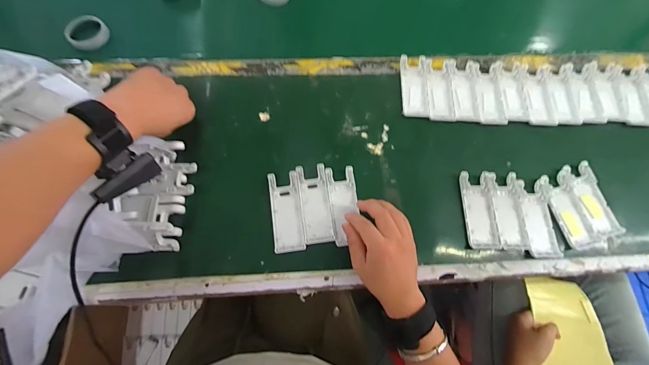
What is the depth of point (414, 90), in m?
0.473
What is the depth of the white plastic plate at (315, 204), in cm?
41.3
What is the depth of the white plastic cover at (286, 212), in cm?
40.9
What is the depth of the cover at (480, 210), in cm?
42.1
